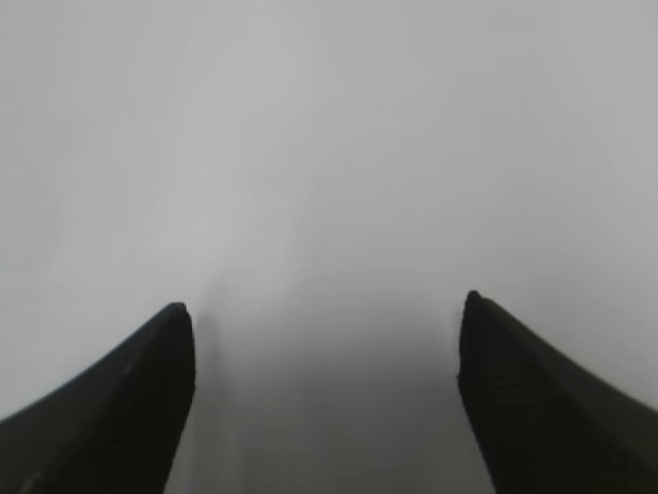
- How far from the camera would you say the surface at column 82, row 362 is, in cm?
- Roughly 13.0 cm.
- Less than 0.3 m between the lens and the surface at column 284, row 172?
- Yes.
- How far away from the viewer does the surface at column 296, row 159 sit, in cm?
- Roughly 17.1 cm.
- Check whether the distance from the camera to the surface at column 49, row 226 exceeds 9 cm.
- Yes.
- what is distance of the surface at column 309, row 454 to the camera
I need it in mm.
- Roughly 117 mm.
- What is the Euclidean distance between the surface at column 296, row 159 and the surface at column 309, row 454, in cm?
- Roughly 9.4 cm.
